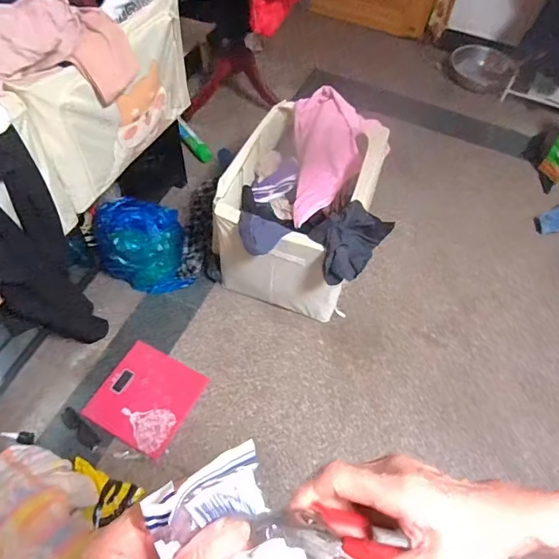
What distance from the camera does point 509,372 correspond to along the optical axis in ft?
5.02

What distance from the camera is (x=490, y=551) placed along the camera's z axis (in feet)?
0.92

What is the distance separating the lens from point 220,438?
4.436 feet

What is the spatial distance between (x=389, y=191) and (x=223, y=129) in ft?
2.81

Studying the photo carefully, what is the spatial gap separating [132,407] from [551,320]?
148.3 centimetres

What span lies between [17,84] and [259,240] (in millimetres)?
677

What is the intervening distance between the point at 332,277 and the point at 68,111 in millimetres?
796

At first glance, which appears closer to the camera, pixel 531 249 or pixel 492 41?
pixel 531 249

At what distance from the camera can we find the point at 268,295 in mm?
1564

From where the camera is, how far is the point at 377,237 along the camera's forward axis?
131.1 cm

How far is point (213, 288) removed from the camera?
1.64 meters

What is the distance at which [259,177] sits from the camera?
169.6 centimetres

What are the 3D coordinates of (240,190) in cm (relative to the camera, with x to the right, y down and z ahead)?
(-12.9, -29.4, 148.6)

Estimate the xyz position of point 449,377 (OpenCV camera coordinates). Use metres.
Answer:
(0.568, 0.328, 1.511)

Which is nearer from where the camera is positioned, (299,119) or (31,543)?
(31,543)

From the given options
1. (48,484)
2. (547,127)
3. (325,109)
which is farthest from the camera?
(547,127)

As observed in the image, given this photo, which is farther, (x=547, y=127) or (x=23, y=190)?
(x=547, y=127)

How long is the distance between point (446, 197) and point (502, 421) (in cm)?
88.6

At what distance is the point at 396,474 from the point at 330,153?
148.0cm

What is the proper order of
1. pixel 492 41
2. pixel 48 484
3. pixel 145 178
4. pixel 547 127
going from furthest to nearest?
1. pixel 492 41
2. pixel 547 127
3. pixel 145 178
4. pixel 48 484

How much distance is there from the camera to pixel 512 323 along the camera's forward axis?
1.63 m

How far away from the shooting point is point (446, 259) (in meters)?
1.77

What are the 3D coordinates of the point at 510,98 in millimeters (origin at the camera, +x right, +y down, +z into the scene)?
(1156, -908, 2262)
